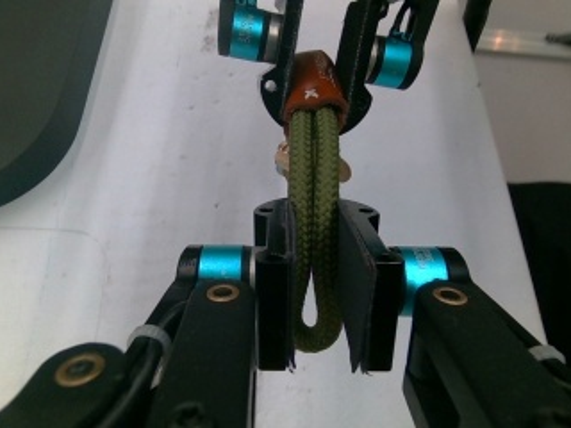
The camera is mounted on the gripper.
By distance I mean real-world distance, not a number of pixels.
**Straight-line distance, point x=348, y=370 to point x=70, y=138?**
23.8 cm

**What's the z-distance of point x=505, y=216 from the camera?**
26.1 cm

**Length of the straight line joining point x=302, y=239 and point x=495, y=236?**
21.2 cm

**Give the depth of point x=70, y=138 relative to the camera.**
26.5 cm

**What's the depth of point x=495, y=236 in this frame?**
25.5 cm

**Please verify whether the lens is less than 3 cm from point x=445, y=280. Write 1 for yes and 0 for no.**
0

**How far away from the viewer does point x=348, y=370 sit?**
21.9 cm

